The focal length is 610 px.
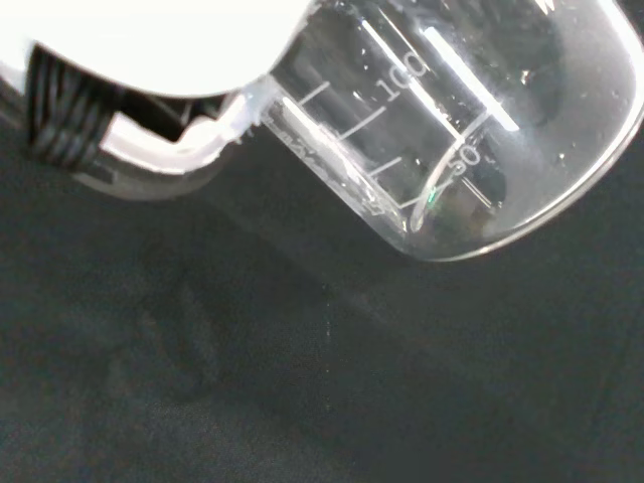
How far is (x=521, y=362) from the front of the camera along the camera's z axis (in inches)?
12.29

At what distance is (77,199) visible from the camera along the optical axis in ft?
0.757

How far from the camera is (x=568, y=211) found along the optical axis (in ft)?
1.083

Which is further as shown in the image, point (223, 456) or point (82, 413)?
point (223, 456)

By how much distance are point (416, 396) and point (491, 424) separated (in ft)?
0.150

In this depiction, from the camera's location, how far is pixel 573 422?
0.324 metres

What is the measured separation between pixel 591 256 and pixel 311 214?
165mm

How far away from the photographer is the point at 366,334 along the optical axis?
0.277 metres

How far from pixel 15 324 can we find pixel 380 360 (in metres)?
0.150

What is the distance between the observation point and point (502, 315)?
309 mm

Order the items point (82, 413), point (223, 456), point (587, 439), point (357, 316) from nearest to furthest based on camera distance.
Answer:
point (82, 413)
point (223, 456)
point (357, 316)
point (587, 439)

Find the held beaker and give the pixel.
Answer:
[444,122]

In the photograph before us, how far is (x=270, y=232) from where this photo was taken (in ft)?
0.856

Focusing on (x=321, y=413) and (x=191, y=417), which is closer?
(x=191, y=417)

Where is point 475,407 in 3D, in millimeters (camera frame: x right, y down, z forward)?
(73, 80, 299)

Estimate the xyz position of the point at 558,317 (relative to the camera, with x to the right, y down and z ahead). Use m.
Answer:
(0.122, 0.039, 0.324)

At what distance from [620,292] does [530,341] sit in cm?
6.8

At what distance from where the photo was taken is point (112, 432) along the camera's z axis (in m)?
0.231
